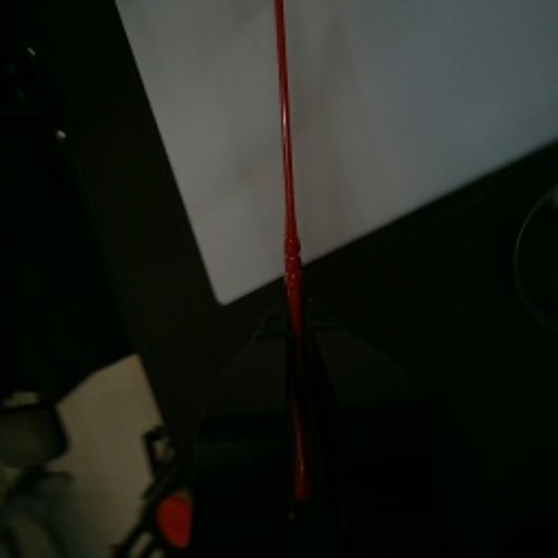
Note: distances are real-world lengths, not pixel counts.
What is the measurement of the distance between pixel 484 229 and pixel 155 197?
0.228 meters

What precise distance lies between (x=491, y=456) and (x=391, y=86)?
0.570 ft

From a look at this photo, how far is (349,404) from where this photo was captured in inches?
2.95

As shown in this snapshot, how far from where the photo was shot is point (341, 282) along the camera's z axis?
8.75 inches

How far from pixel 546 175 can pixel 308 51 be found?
138 millimetres

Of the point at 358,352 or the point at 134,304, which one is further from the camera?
the point at 134,304

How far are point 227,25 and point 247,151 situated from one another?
6.2 cm

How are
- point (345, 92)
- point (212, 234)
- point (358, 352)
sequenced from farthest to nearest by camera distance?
point (212, 234), point (345, 92), point (358, 352)

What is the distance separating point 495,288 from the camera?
0.188 m

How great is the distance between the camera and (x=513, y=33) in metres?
0.166

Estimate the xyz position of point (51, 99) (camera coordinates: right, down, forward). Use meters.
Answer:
(-0.195, -0.116, 0.291)

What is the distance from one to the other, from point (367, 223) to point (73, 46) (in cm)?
26.3

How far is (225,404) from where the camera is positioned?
7.7 cm

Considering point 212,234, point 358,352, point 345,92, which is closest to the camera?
point 358,352

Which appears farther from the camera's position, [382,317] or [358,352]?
[382,317]

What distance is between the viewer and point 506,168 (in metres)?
0.176

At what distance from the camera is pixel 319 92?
20.7 centimetres

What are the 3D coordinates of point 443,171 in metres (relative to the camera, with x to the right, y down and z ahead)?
(0.091, -0.045, 0.188)

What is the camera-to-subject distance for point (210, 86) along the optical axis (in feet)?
0.769

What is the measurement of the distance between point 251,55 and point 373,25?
0.076m

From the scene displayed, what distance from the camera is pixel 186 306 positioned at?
277 millimetres

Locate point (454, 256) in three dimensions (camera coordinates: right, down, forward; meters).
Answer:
(0.100, -0.010, 0.193)

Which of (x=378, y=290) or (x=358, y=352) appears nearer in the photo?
(x=358, y=352)
